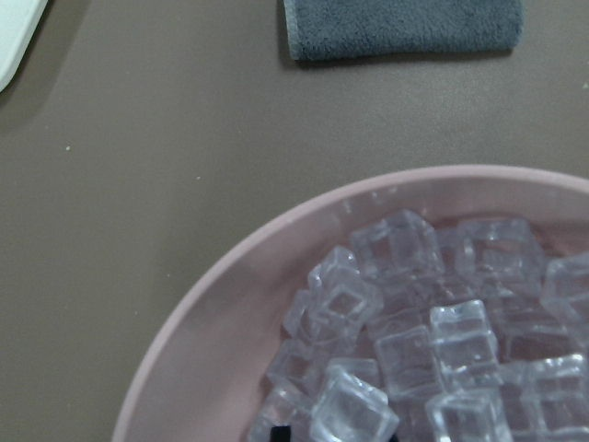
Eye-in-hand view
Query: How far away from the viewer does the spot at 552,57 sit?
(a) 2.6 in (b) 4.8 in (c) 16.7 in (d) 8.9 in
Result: d
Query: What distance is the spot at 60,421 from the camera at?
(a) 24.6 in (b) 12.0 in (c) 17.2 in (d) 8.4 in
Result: d
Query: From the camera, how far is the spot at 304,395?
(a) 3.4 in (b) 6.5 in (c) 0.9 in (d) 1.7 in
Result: b
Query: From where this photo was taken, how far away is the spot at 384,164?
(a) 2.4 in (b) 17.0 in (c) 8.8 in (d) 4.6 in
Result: c
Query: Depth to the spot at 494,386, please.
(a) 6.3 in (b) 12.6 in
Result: a
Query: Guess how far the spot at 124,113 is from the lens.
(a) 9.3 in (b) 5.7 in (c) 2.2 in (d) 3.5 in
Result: a
